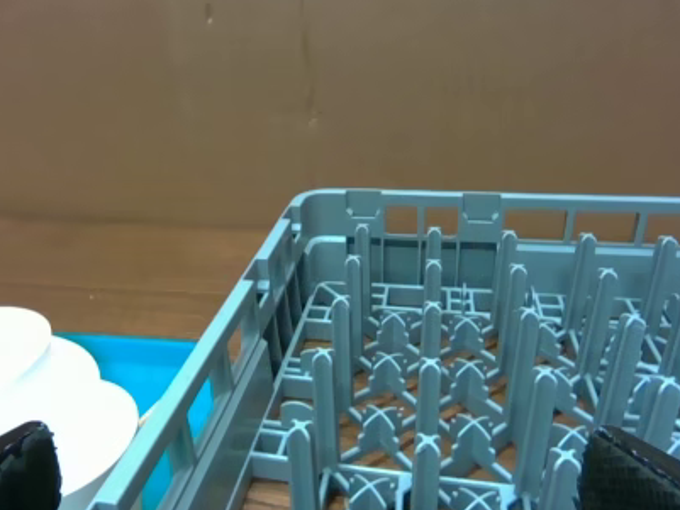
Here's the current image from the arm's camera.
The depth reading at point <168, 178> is 648 mm.
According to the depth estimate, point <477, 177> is 582 mm from the camera.
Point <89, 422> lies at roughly 244 mm from the camera.
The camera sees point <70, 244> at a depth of 630 mm.
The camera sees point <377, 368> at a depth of 382 mm.
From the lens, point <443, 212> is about 475 mm away.
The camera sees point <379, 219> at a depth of 459 mm.
